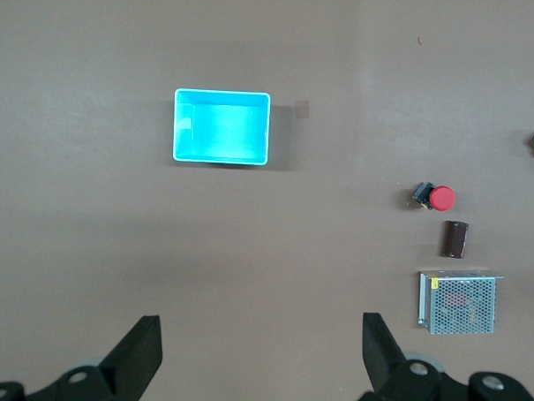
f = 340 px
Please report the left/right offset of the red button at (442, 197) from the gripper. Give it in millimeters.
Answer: 253 right
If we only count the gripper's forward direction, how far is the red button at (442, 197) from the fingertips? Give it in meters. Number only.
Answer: 0.367
